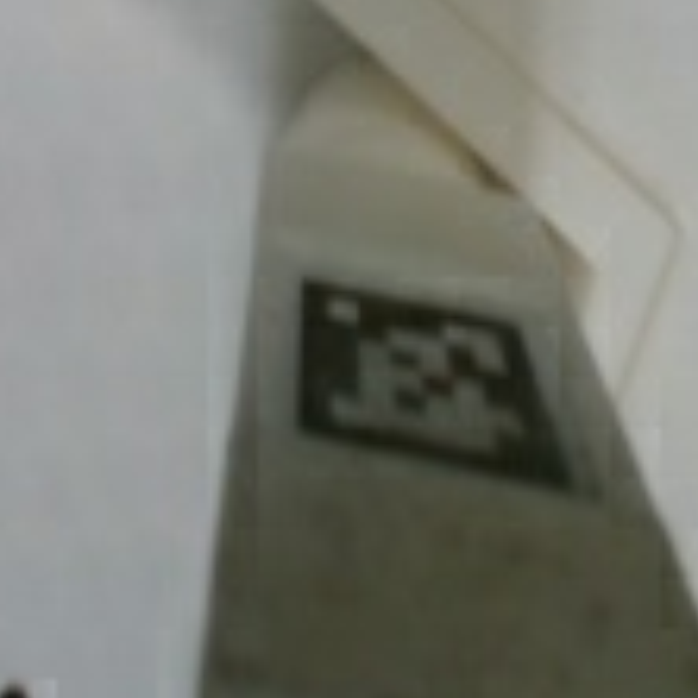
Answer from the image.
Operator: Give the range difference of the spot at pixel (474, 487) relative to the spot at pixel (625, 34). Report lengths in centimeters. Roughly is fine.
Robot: -4cm
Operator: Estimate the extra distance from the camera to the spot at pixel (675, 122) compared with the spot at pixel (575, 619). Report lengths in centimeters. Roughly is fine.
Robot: 5cm
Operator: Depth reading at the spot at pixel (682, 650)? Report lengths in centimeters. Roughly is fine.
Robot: 6cm
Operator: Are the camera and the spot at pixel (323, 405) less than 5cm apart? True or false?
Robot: false
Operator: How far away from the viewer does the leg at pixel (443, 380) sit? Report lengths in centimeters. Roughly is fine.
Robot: 8cm
